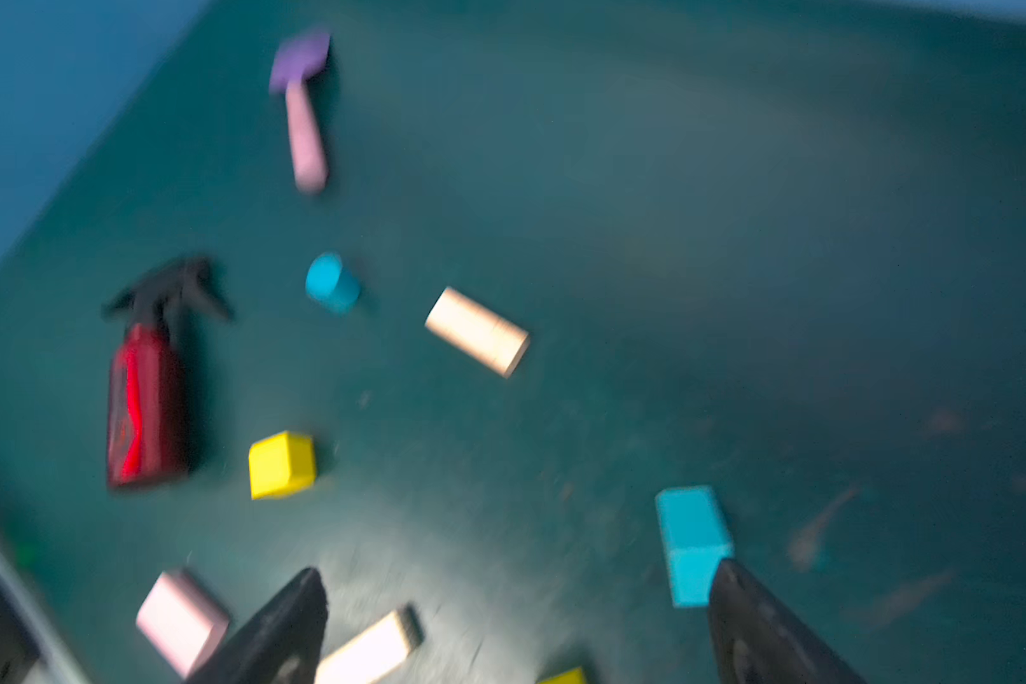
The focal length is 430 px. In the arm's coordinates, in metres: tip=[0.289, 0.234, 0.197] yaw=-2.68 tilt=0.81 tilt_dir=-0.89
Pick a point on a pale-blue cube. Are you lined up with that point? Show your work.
Pale-blue cube: at (696, 534)
Spot straight below the gripper: (570, 524)
Offset right in the picture ≈ 0.070 m
Offset up in the picture ≈ -0.003 m
Picture right, in the arm's axes = (cos(yaw), sin(yaw)) = (cos(-2.68), sin(-2.68)) = (-0.895, -0.445)
Picture up, in the arm's axes = (-sin(yaw), cos(yaw)) = (0.445, -0.895)
Move = offset right × picture right + offset up × picture up = 0.070 × (-0.895, -0.445) + (-0.003) × (0.445, -0.895) = (-0.064, -0.028) m
New position = tip + move = (0.289, 0.234) + (-0.064, -0.028) = (0.225, 0.206) m
Distance to move = √((-0.064)² + (-0.028)²) = 0.070 m
Lined up (within 0.02 m)? 0.070 ≥ 0.02, so no
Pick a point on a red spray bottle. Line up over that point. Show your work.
Red spray bottle: at (149, 425)
Spot straight below the gripper: (570, 524)
Offset right in the picture ≈ -0.310 m
Offset up in the picture ≈ 0.063 m
Picture right, in the arm's axes = (cos(yaw), sin(yaw)) = (cos(-2.68), sin(-2.68)) = (-0.895, -0.445)
Picture up, in the arm's axes = (-sin(yaw), cos(yaw)) = (0.445, -0.895)
Move = offset right × picture right + offset up × picture up = -0.310 × (-0.895, -0.445) + 0.063 × (0.445, -0.895) = (0.305, 0.082) m
New position = tip + move = (0.289, 0.234) + (0.305, 0.082) = (0.594, 0.316) m
Distance to move = √(0.305² + 0.082²) = 0.316 m
Lined up before the move (within 0.02 m)? 0.316 ≥ 0.02, so no
